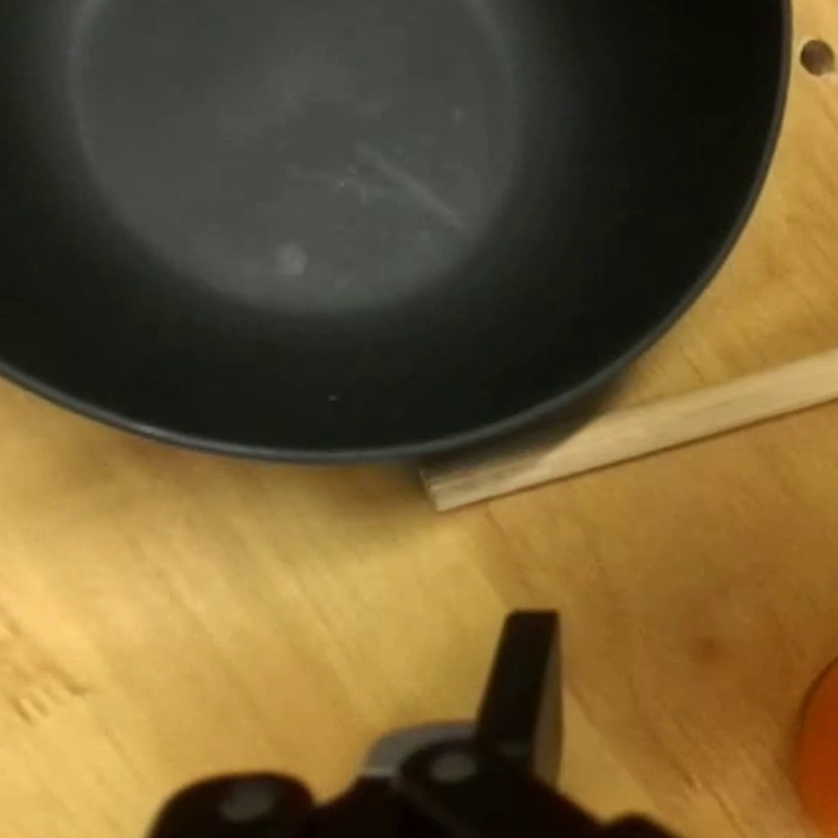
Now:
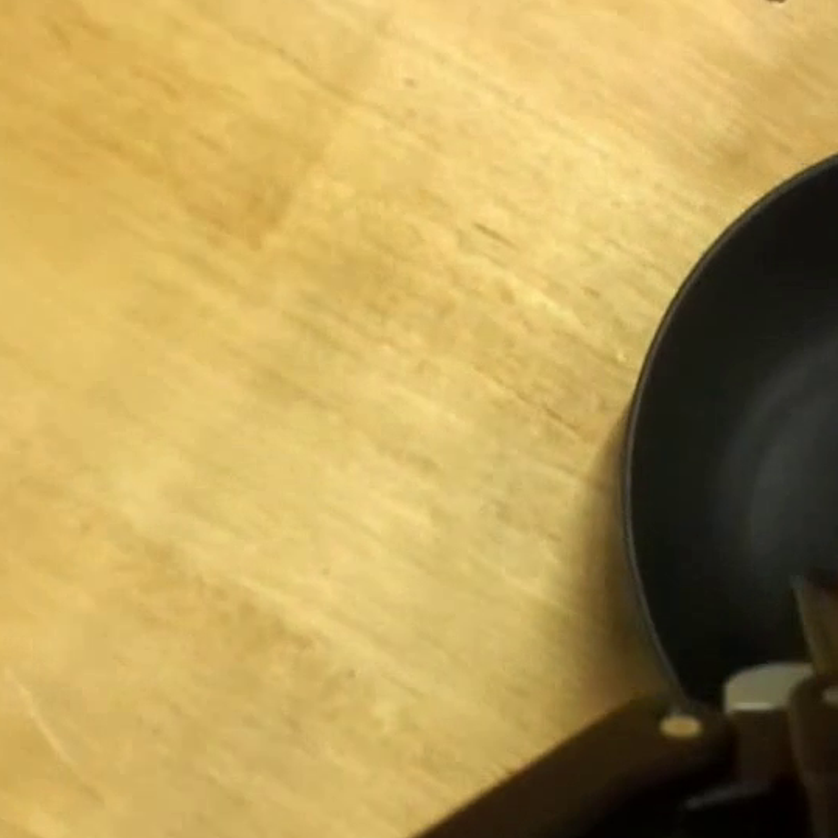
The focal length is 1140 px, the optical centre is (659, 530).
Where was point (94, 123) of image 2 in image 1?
out of view
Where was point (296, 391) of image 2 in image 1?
out of view
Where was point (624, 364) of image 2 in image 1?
out of view
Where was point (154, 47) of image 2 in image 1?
out of view
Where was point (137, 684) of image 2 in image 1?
out of view
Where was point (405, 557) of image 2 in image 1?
out of view
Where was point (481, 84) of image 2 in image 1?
out of view
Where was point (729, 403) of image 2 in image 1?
out of view
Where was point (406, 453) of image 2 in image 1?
out of view
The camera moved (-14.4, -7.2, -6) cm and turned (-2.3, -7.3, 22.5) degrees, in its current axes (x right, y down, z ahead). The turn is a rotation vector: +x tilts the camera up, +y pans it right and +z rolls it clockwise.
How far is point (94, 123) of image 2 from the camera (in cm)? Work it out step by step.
Same point in image 1: out of view, so can't triangulate
Depth ≈ 30.5 cm
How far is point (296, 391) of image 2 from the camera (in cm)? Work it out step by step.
Same point in image 1: out of view, so can't triangulate
Depth ≈ 30.4 cm
